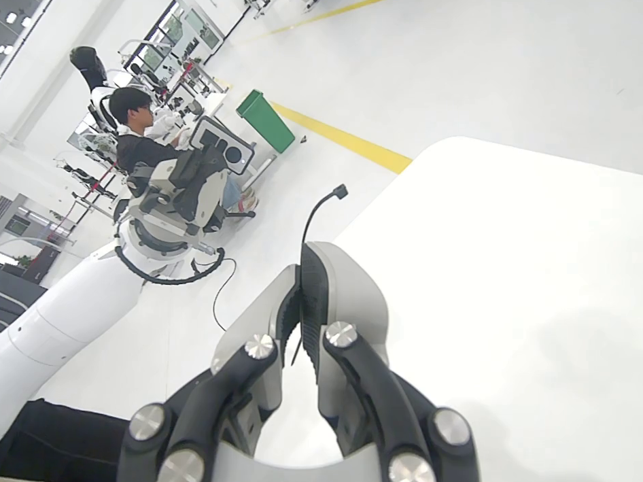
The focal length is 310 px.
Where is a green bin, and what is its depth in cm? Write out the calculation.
Location: (253, 109)
Edges: (245, 99), (290, 142)
Size in the image = sqrt((290 - 245)^2 + (142 - 99)^2) = 62 px
Physical size: about 48.5 cm
Depth = focal length * physical size / size in the image = 310 * 48.5 / 62 = 242.5 cm
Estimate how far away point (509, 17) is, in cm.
160.6
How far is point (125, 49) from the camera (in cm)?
567.4
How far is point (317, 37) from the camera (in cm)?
370.4
